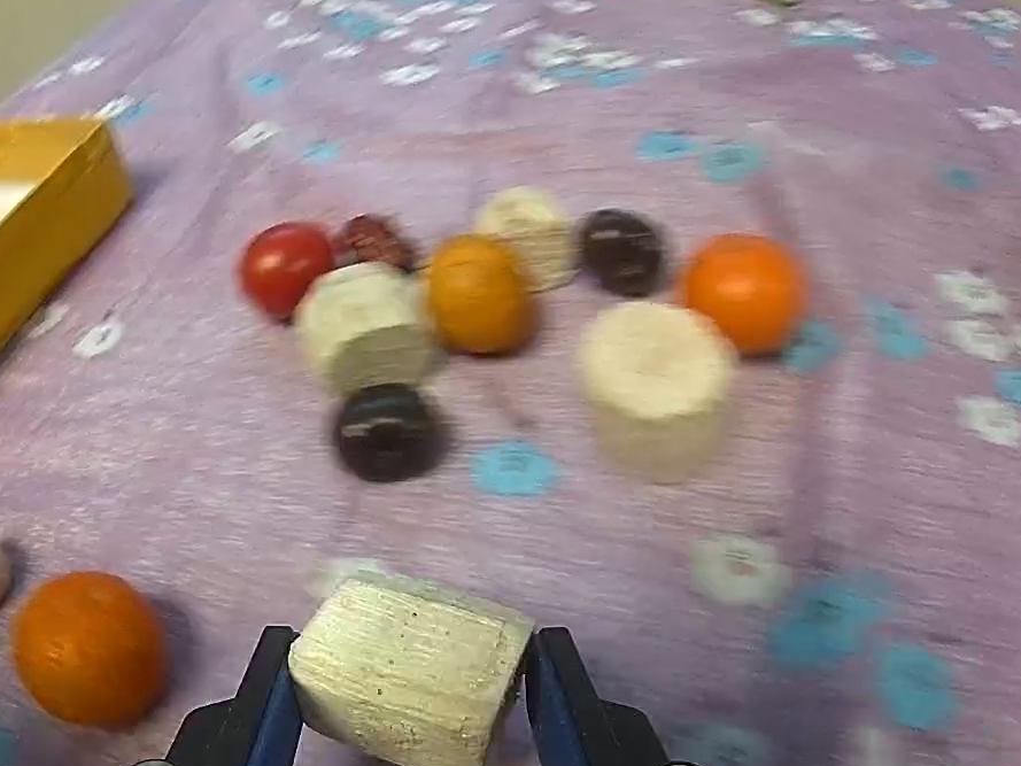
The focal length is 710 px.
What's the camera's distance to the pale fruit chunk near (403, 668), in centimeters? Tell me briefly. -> The depth of the pale fruit chunk near (403, 668) is 10.1 cm.
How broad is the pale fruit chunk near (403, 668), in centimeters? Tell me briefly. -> To grasp the pale fruit chunk near (403, 668), the gripper must open about 3.3 cm.
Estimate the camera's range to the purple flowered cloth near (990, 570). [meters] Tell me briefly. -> Measured from the camera, the purple flowered cloth near (990, 570) is 0.127 m away.
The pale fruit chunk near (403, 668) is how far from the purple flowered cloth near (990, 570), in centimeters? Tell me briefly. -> Straight-line distance, the purple flowered cloth near (990, 570) to the pale fruit chunk near (403, 668): 14.5 cm.
